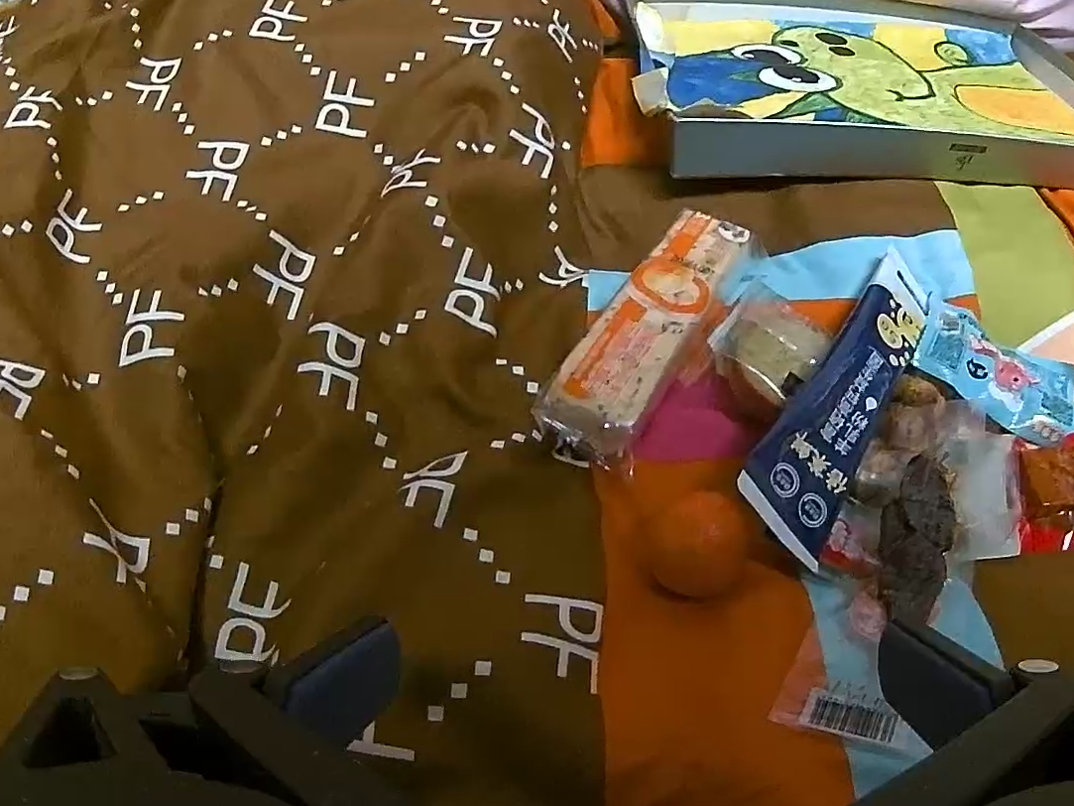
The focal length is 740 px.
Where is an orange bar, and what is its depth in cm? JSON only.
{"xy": [642, 347], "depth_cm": 27.9}
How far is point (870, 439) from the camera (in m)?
0.279
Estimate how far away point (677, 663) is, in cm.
22.0
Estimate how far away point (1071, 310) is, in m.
0.344
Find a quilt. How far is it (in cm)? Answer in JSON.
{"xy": [136, 238], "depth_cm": 24.6}
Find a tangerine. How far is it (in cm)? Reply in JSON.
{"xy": [698, 546], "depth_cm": 23.6}
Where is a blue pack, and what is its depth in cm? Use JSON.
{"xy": [840, 417], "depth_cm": 27.3}
